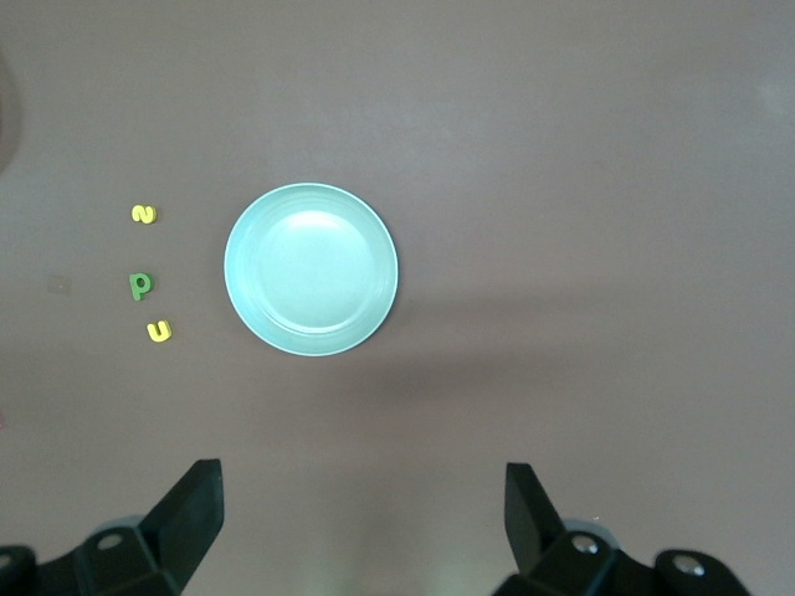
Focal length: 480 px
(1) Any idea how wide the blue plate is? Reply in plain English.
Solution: Somewhere near 19.6 cm.
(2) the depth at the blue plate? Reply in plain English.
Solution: Estimated at 56.4 cm.
